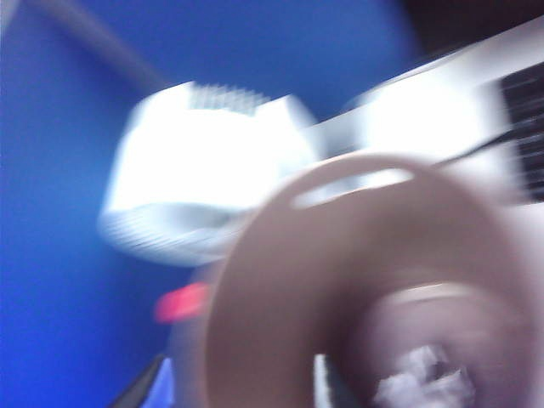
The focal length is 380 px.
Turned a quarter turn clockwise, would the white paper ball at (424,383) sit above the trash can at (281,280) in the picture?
no
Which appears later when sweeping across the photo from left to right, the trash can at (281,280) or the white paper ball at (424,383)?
the white paper ball
